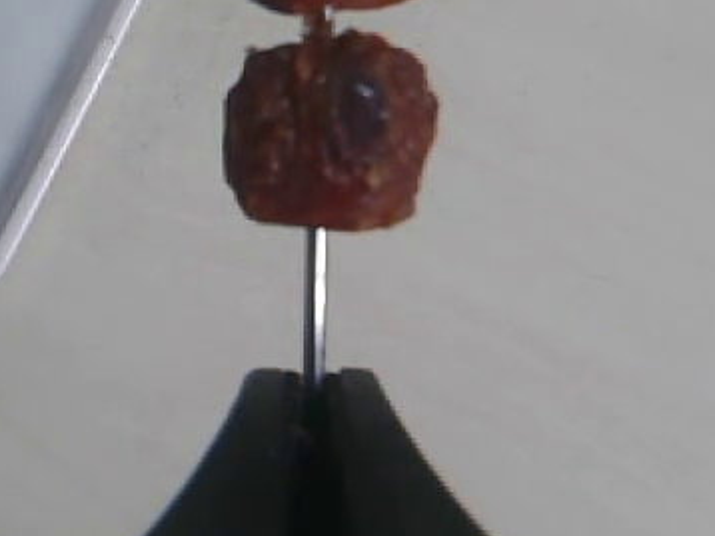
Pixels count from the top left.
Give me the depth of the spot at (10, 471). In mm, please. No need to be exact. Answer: 343 mm
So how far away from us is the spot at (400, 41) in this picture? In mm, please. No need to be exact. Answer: 328 mm
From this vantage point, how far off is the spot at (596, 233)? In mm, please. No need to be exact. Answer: 320 mm
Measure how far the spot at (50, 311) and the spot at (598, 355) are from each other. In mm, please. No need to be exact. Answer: 184 mm
